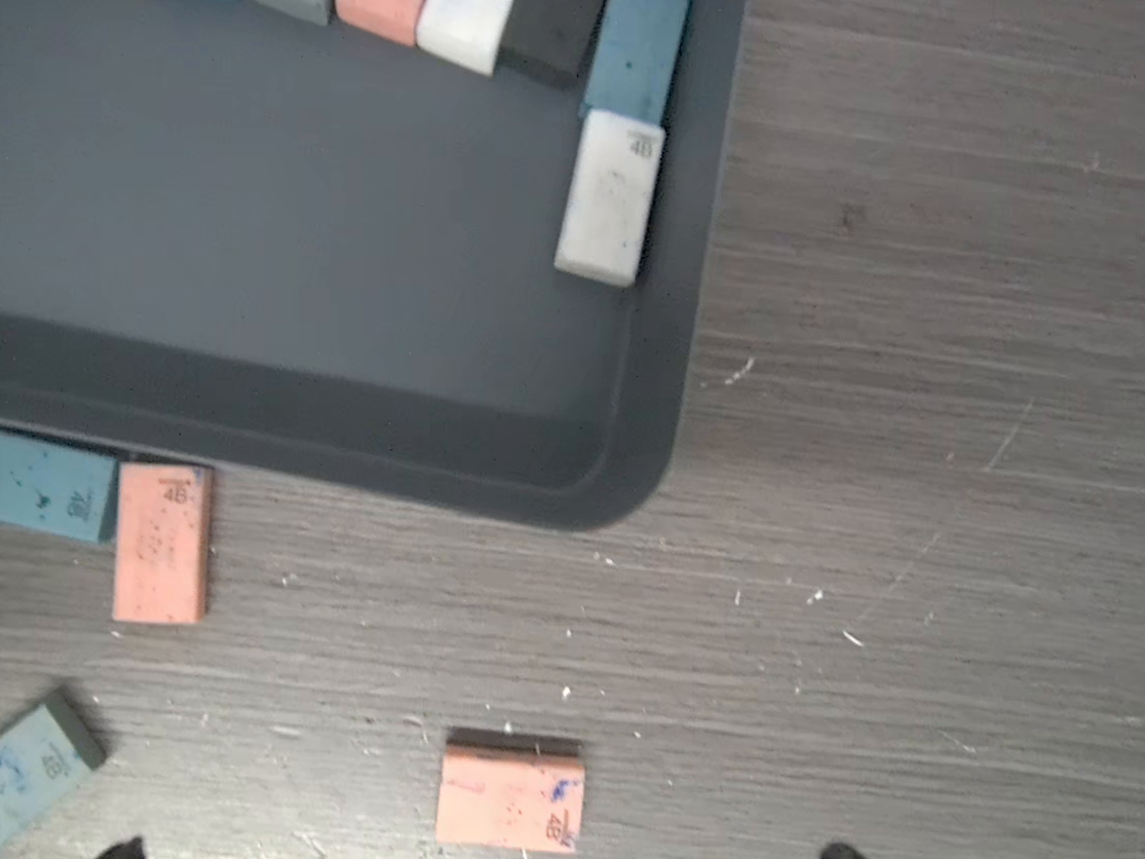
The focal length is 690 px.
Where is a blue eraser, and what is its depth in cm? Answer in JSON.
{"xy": [647, 8], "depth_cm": 21.0}
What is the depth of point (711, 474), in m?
0.223
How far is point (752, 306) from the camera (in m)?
0.224
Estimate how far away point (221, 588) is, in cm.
21.6
